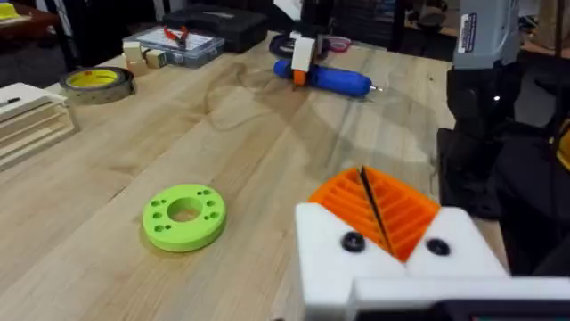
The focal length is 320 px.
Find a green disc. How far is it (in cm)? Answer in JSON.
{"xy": [189, 203], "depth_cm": 37.6}
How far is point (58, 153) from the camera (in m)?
0.45
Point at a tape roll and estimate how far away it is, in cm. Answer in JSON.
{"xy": [95, 85], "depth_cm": 59.6}
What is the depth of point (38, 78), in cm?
245.9
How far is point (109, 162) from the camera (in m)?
0.44
